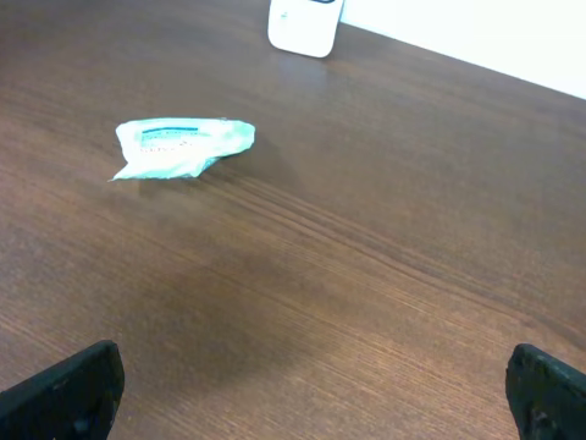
Query: So how far away from us is pixel (540,220) in this picture?
A: 38.6 centimeters
B: 13.3 centimeters
C: 18.9 centimeters
D: 27.0 centimeters
Result: A
Query: Can you tell how far pixel (45,72) is from the camera?
A: 46.9 centimeters
B: 66.7 centimeters
Result: A
Query: Please report the distance between the lens and pixel (348,119).
A: 46.5 centimeters
B: 23.2 centimeters
C: 93.1 centimeters
D: 11.6 centimeters
Result: A
Query: What is the depth value of pixel (302,234)?
A: 9.4 centimeters
B: 35.0 centimeters
C: 18.2 centimeters
Result: B
Query: Checking: how far is pixel (276,416) from my camera right now?
A: 40.2 centimeters
B: 25.4 centimeters
Result: B
Query: For the log: distance between pixel (45,72) and pixel (302,234)?
A: 36.6 centimeters
B: 52.0 centimeters
Result: A
